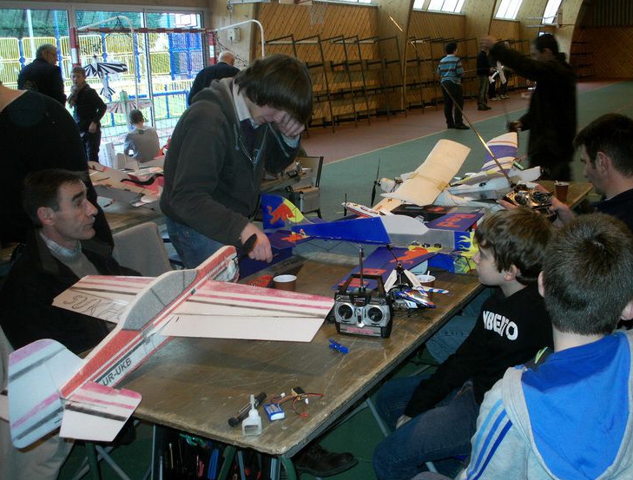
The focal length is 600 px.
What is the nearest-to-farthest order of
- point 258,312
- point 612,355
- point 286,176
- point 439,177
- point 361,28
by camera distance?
point 612,355
point 258,312
point 439,177
point 286,176
point 361,28

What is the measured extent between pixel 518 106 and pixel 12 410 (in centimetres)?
1818

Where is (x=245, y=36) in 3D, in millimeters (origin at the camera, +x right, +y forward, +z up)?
(-1503, 12677, 4288)

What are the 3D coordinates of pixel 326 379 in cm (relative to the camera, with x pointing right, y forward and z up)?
(3, 183, -43)

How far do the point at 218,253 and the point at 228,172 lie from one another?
0.44 metres

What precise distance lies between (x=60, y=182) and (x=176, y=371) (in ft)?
3.84

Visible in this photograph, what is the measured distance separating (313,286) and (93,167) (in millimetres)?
2923

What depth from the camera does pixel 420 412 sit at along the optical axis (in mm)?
2186

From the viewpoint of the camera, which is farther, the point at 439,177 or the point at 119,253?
the point at 439,177

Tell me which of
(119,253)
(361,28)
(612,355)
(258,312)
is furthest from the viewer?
(361,28)

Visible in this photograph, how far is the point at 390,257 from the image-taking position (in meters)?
2.78

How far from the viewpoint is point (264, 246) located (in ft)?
7.97

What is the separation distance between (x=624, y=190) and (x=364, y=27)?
1512 centimetres

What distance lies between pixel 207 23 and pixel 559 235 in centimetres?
1275

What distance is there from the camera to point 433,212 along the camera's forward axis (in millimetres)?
3581

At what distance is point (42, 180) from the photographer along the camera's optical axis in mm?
2609

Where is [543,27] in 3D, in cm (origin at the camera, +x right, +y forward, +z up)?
(1006, 2672, 944)

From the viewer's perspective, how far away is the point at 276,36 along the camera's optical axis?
1402 centimetres

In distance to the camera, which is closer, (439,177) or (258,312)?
(258,312)

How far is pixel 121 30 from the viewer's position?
9.73 meters

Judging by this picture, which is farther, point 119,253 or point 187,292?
point 119,253

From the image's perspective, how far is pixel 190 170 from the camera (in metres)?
2.40

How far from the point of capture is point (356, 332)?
6.93 feet
